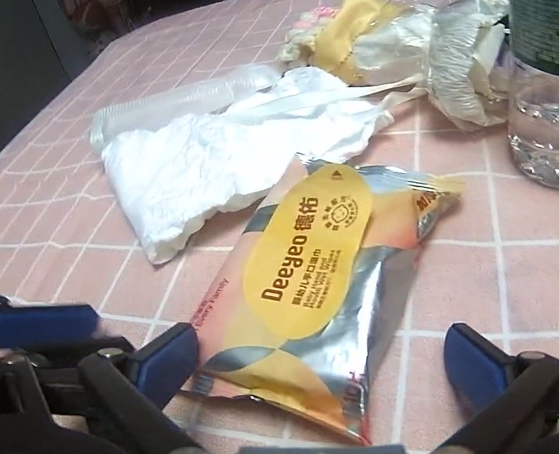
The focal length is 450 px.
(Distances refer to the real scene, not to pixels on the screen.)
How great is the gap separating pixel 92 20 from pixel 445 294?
2.945 meters

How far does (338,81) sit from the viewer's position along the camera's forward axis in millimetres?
279

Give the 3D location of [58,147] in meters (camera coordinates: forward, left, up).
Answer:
(0.407, 0.223, 0.078)

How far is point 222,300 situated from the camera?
16.5 centimetres

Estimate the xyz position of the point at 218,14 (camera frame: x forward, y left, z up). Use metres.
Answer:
(0.591, 0.093, 0.304)

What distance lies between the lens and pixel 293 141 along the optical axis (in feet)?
0.840

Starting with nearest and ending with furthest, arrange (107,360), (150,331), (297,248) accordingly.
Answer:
(107,360)
(297,248)
(150,331)

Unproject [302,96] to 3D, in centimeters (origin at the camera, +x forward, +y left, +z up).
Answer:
(28.3, -1.4, 8.5)

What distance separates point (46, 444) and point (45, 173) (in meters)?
0.374

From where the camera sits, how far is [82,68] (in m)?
2.594

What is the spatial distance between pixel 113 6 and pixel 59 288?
285.9 centimetres

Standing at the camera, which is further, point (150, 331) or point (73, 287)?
point (73, 287)

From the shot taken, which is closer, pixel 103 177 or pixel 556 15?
pixel 556 15

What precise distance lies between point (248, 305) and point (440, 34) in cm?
17.6

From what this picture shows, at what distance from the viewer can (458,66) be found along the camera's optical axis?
0.208 meters

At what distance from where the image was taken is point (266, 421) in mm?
154

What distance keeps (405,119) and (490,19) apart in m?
0.084

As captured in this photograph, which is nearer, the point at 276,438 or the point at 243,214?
the point at 276,438

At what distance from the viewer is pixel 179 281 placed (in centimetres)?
22.2

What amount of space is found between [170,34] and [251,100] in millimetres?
357

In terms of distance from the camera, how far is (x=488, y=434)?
0.061 m

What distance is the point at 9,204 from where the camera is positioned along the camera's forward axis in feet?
1.163

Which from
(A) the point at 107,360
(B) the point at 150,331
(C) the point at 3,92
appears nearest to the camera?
(A) the point at 107,360
